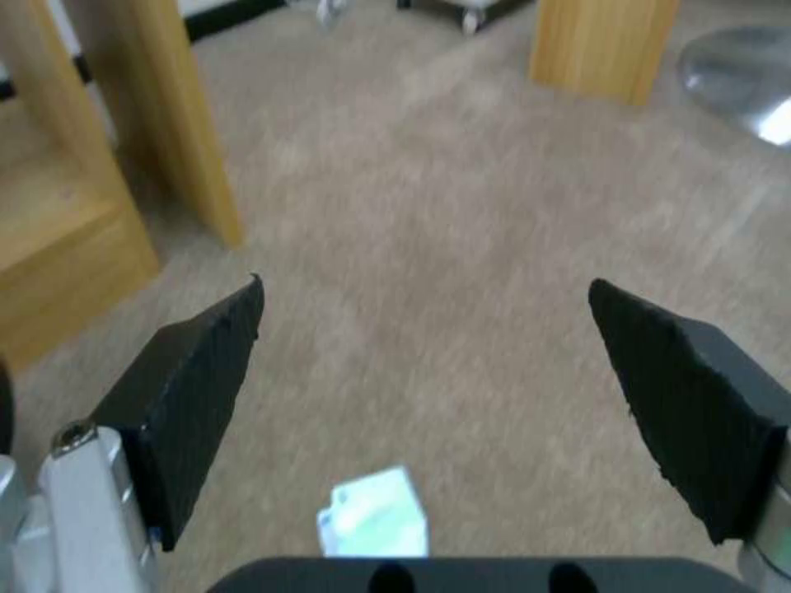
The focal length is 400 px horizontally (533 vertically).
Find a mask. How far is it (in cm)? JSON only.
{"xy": [376, 518], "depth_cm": 32.5}
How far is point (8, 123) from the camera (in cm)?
58.4
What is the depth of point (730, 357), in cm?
8.5
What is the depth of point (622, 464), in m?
0.377
